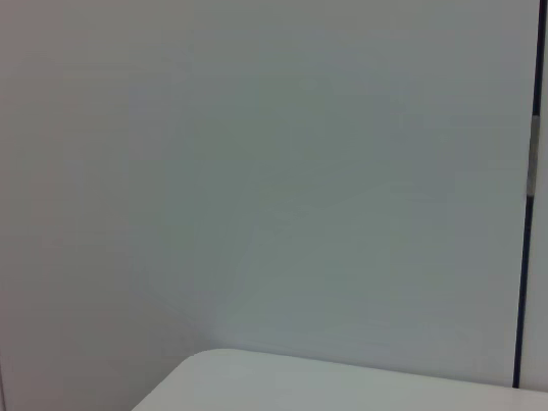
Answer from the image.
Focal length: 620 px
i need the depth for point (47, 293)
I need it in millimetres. 496 millimetres
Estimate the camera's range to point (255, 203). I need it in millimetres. 416 millimetres
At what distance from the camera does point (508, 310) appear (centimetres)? 37.8 centimetres
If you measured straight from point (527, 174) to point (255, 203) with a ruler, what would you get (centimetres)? 16.5 centimetres
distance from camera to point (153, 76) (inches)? 16.5 inches
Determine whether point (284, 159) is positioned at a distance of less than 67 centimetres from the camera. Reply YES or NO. YES
